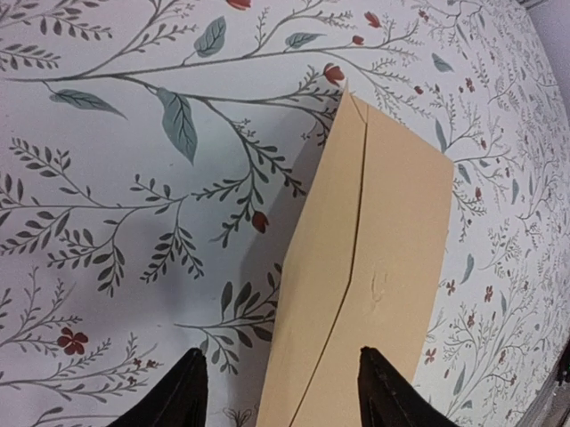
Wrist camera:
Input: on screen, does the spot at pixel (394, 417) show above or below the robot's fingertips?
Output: The spot at pixel (394, 417) appears below the robot's fingertips in the shot.
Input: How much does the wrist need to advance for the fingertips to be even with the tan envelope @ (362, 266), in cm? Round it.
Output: Around 8 cm forward.
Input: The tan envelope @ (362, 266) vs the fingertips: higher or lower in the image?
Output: In the image, the tan envelope @ (362, 266) appears higher than the fingertips.
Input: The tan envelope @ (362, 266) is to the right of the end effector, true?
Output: yes
